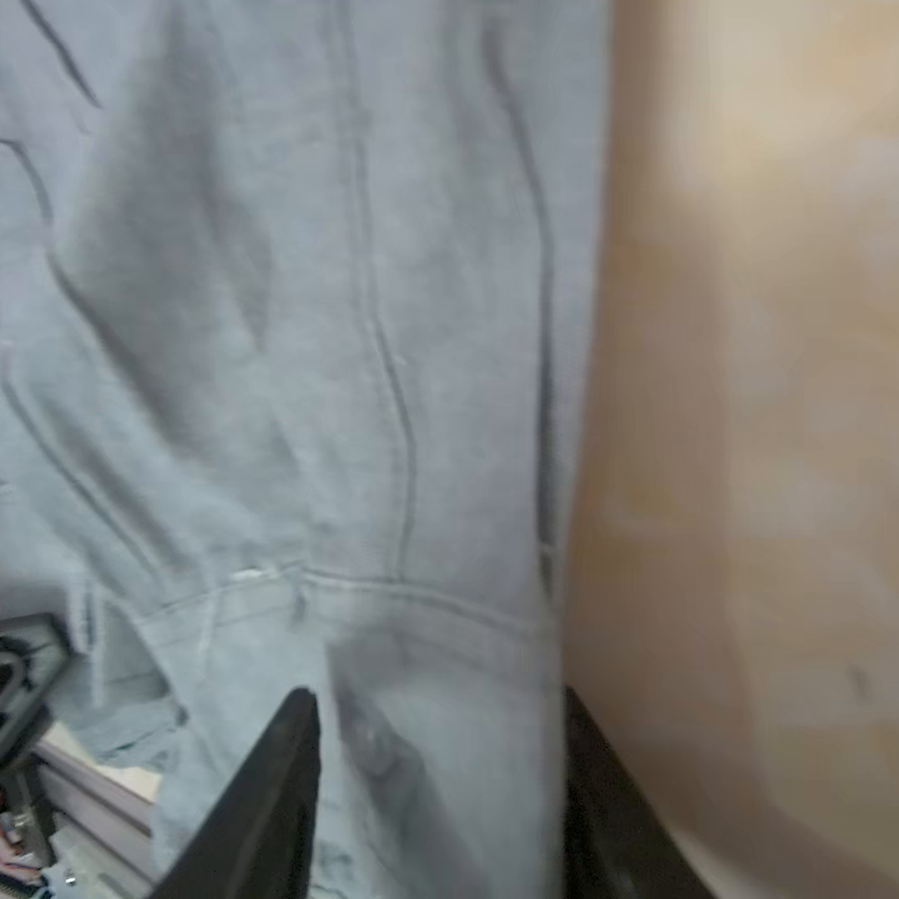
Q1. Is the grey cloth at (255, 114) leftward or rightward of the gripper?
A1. left

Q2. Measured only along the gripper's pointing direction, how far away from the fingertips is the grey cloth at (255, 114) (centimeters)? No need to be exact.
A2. ~4 cm

